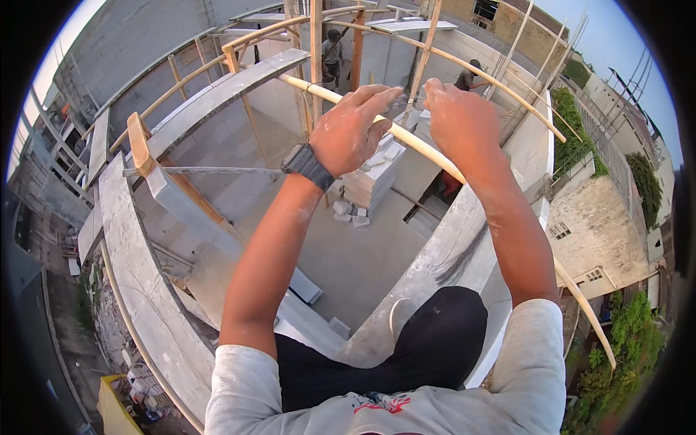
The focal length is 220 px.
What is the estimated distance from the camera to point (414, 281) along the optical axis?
2.470 feet

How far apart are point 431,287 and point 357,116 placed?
67.9cm

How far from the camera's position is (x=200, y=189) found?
1855mm

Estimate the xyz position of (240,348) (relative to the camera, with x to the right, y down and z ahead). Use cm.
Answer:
(-13.8, 16.4, 22.9)

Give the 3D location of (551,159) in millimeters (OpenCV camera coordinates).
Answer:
(1673, -500, 1199)

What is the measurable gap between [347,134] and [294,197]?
9.9 cm

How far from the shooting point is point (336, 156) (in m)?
0.263

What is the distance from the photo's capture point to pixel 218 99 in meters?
1.141

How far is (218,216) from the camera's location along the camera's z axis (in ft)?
7.765

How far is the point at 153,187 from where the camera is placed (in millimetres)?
754

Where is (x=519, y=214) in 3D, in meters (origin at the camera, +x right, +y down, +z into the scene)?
(0.196, -0.008, 0.200)

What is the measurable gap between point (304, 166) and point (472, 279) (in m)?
0.780

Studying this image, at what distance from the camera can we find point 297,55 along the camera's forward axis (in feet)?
4.448

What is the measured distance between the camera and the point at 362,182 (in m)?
2.220

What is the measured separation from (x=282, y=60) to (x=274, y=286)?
1736 millimetres

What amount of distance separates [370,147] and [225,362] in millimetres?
343

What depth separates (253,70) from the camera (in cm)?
130.4
